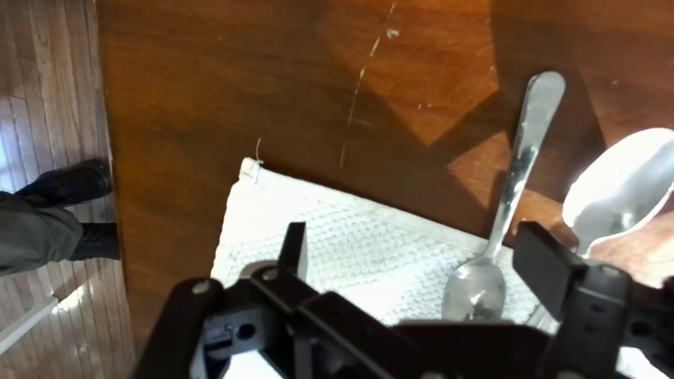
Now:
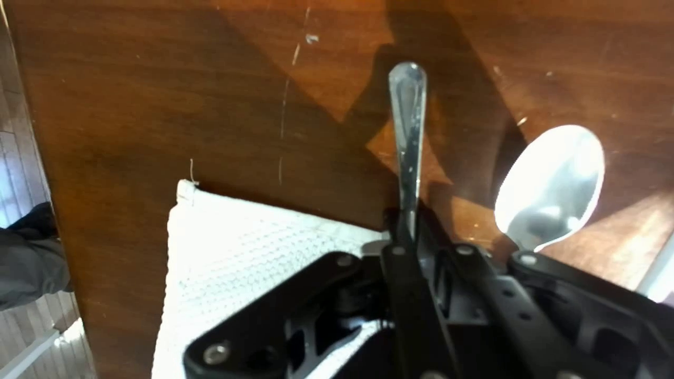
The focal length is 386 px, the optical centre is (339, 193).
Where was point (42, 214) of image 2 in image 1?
[50, 182]
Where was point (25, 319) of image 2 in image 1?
[25, 285]
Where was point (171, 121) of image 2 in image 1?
[243, 101]
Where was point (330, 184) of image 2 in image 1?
[390, 171]
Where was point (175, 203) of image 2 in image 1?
[236, 179]
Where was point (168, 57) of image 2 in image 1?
[250, 40]
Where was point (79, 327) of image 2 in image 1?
[81, 295]
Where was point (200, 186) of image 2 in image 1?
[264, 165]
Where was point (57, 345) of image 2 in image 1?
[54, 313]
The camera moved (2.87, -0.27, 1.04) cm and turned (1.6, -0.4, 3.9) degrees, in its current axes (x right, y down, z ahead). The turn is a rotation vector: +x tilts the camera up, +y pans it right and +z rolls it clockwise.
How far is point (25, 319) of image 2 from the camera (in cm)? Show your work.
In image 1: (25, 285)
Lens distortion: small
With the camera's turn undone = (25, 285) rotated by (-1.6, 0.4, -3.9) degrees = (34, 317)
Disparity in x = 34 - 25 = 9 px, too small to triangulate
Depth by eye ≈ 154.6 cm
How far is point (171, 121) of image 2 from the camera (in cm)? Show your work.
In image 1: (243, 101)
Lens distortion: small
With the camera's turn undone = (243, 101) rotated by (-1.6, 0.4, -3.9) degrees = (241, 119)
Disparity in x = 241 - 171 = 70 px
Pixels from centre = 241 - 339 = -98 px
Depth = (focal length * move right - pixels from centre * move ahead) / disparity = (386 * 2.87 - (-98) * 1.04) / 70 = (1107.82 - (-101.92)) / 70 = 1209.74 / 70 = 17.3 cm
